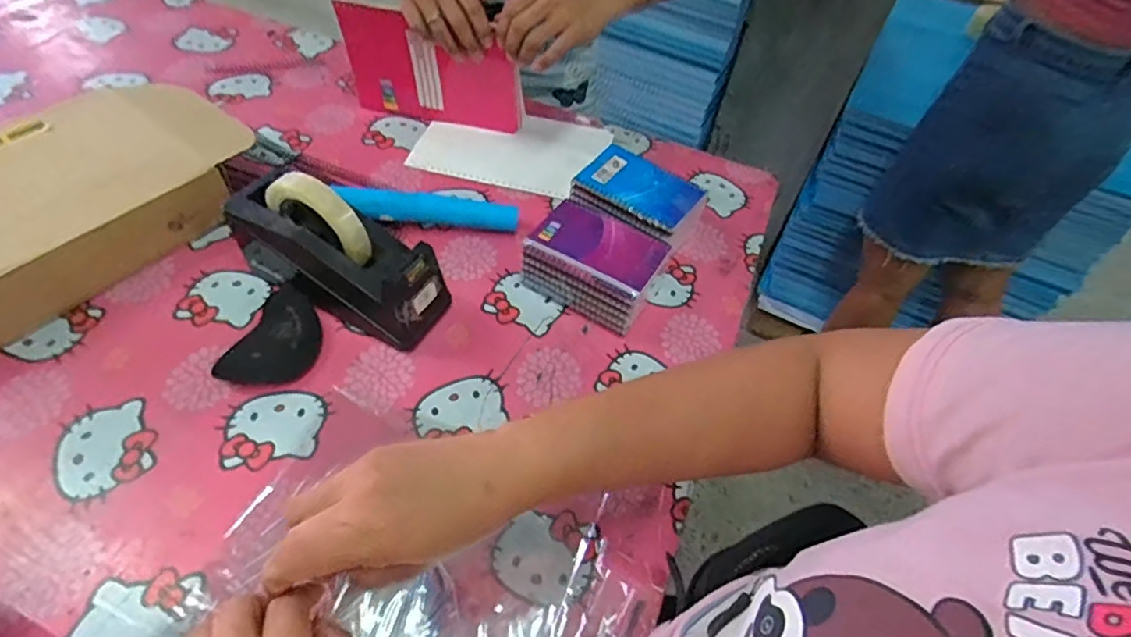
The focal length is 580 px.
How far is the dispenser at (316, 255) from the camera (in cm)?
55.3
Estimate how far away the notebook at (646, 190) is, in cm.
65.9
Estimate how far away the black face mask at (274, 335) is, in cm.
54.4
